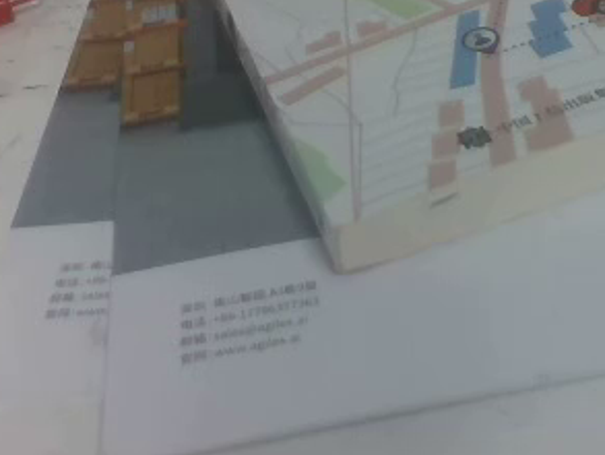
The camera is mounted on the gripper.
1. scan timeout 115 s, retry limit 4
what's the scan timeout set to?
The scan timeout is set to 115 s.
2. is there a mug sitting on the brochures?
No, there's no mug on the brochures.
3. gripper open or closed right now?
Can't tell, the gripper isn't visible in this photo.
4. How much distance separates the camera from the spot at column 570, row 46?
It's 12.7 in away.
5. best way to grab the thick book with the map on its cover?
Grip firmly across the spine.
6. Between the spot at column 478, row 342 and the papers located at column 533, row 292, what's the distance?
Just about 0.8 in.
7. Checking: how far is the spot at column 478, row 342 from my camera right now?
I'd estimate 11.2 in.
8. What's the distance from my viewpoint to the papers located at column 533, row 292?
It's roughly 11.5 in from the lens.
